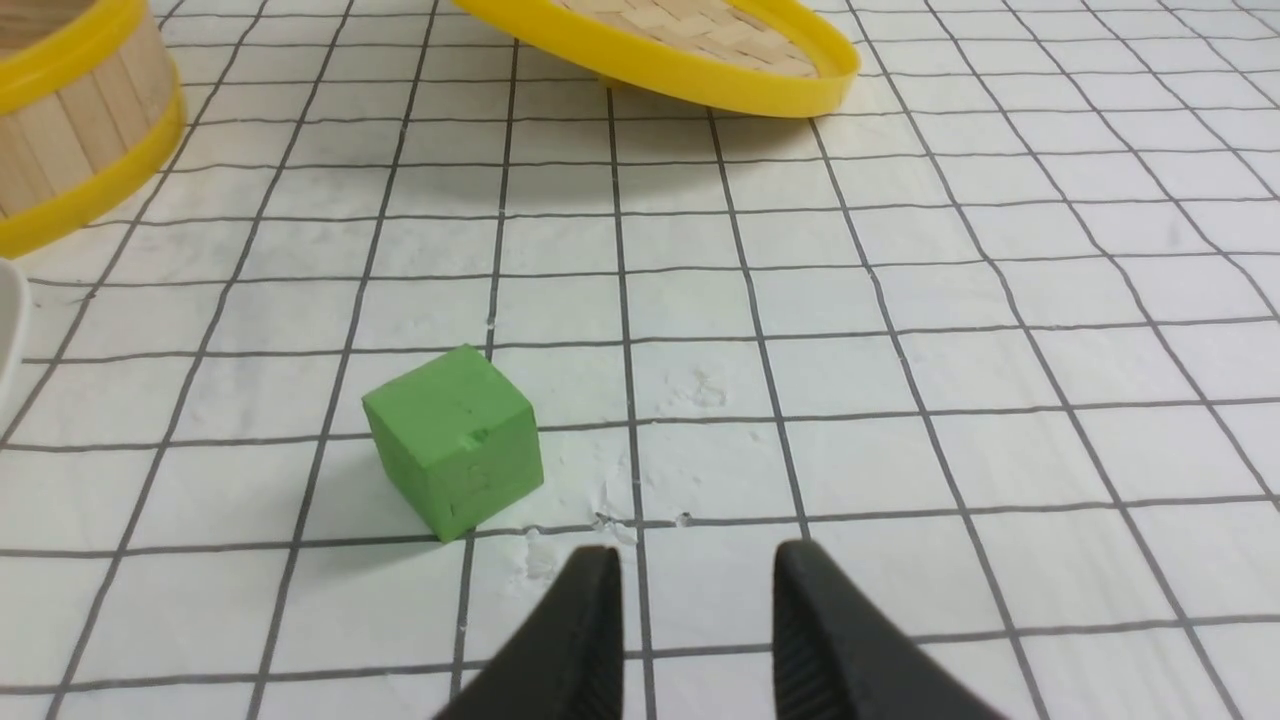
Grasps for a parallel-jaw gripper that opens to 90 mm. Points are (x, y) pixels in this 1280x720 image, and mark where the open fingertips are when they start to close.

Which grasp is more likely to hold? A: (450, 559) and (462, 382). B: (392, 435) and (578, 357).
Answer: A

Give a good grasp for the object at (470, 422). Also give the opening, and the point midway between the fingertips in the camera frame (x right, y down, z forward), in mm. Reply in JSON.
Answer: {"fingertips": [[372, 518], [540, 415]], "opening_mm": 57, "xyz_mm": [-57, 25, 262]}

